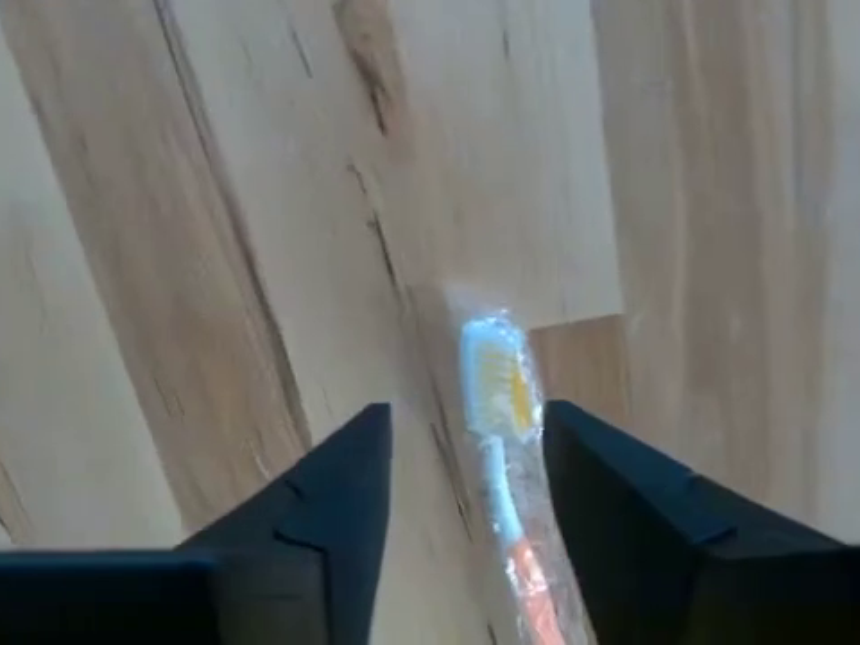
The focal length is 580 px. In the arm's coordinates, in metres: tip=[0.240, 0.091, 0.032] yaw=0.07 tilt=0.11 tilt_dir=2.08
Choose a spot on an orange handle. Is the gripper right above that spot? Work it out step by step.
Orange handle: at (534, 597)
Spot straight below the gripper: (470, 355)
Gap right in the picture: about 0.022 m
Gap up in the picture: about -0.076 m
Picture right, in the arm's axes = (cos(yaw), sin(yaw)) = (cos(0.07), sin(0.07)) = (0.998, 0.070)
Picture up, in the arm's axes = (-sin(yaw), cos(yaw)) = (-0.070, 0.998)
Move = gap right * picture right + gap up * picture up = 0.022 * (0.998, 0.070) + (-0.076) * (-0.070, 0.998) = (0.027, -0.074) m
Goal = tip + move = (0.240, 0.091) + (0.027, -0.074) = (0.267, 0.017) m
Length of the move = sqrt(0.027^2 + (-0.074)^2) = 0.079 m
Lined up (within 0.02 m)? 0.079 >= 0.02, so no
